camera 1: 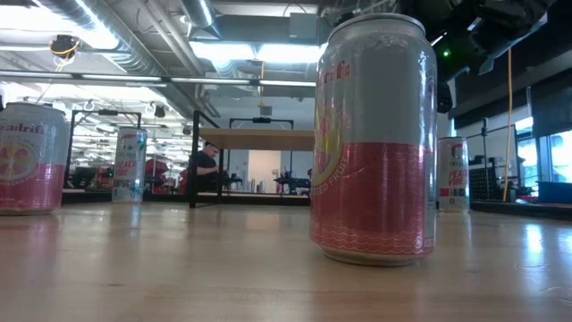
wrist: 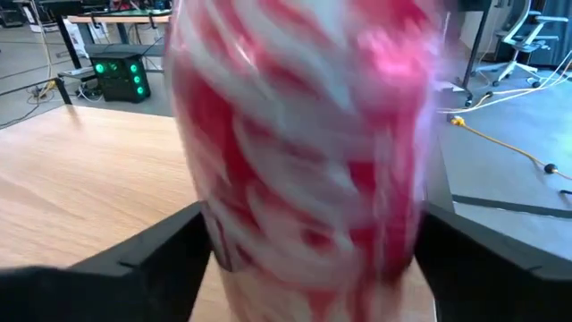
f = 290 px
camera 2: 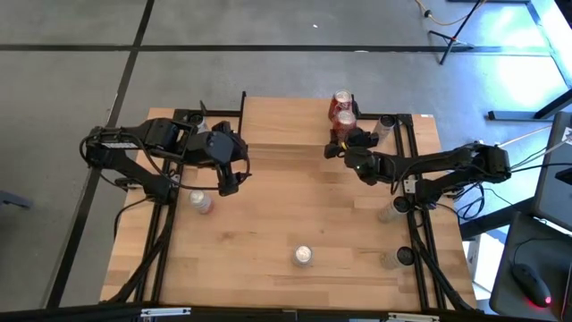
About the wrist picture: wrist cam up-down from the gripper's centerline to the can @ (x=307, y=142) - Up: 0.037m
